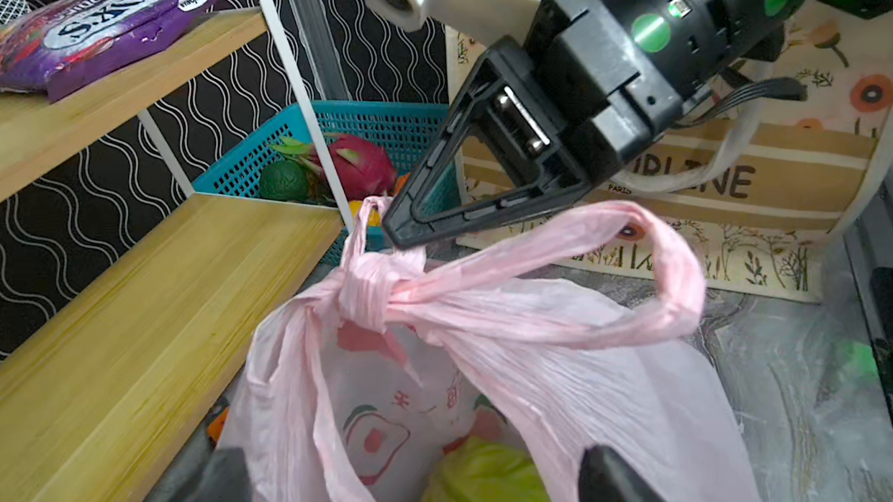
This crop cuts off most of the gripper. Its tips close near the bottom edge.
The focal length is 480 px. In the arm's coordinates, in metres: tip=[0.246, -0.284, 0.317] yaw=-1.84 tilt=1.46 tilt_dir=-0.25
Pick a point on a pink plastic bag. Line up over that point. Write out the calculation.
Pink plastic bag: at (583, 400)
Going straight down, the gripper lands: below the picture
Offset right in the picture ≈ 0.049 m
Offset up in the picture ≈ 0.061 m
Picture right, in the arm's axes = (cos(yaw), sin(yaw)) = (cos(-1.84), sin(-1.84)) = (-0.266, -0.964)
Picture up, in the arm's axes = (-sin(yaw), cos(yaw)) = (0.964, -0.266)
Move = offset right × picture right + offset up × picture up = 0.049 × (-0.266, -0.964) + 0.061 × (0.964, -0.266) = (0.046, -0.063) m
Goal = tip + move = (0.246, -0.284) + (0.046, -0.063) = (0.292, -0.347) m
Length of the move = √(0.046² + (-0.063)²) = 0.078 m
Lined up before the move (within 0.02 m)? 0.078 ≥ 0.02, so no
